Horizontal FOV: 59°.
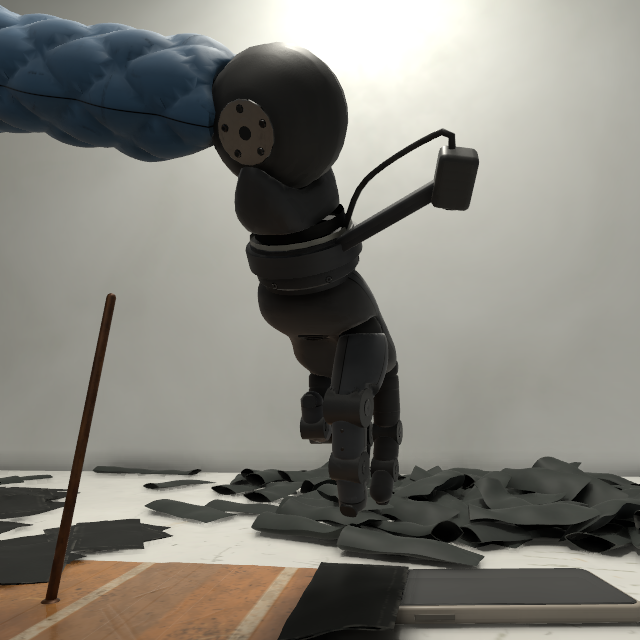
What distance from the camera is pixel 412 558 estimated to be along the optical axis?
445mm

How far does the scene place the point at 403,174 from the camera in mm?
1117

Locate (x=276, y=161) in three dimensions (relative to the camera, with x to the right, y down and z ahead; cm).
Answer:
(-2.1, -7.6, 26.8)

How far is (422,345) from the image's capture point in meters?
1.058

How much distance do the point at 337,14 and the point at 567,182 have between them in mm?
597

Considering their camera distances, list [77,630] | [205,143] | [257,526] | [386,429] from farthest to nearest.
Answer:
[257,526] → [386,429] → [77,630] → [205,143]

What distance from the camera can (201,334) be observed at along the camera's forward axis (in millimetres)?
1131

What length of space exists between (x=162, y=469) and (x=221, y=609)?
0.816 metres

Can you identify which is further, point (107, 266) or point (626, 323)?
point (107, 266)

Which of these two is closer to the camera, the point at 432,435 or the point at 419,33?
the point at 432,435

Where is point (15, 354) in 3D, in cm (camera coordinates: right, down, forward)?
(-64.6, 7.3, 119.0)

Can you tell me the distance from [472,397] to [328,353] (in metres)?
0.728

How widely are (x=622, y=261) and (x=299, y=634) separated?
96.8cm

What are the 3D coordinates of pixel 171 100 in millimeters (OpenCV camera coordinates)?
(-73, -108, 276)

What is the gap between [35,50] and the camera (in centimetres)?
30.4

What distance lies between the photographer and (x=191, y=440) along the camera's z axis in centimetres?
110.0

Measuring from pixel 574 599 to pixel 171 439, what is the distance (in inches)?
35.72

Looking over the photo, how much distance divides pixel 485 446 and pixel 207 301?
1.983 ft

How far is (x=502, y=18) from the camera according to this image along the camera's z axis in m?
1.135

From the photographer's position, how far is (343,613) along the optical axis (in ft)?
0.972

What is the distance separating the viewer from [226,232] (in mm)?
1157

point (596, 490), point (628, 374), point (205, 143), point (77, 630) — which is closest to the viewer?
point (205, 143)

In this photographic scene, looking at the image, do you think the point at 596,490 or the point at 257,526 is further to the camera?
the point at 596,490
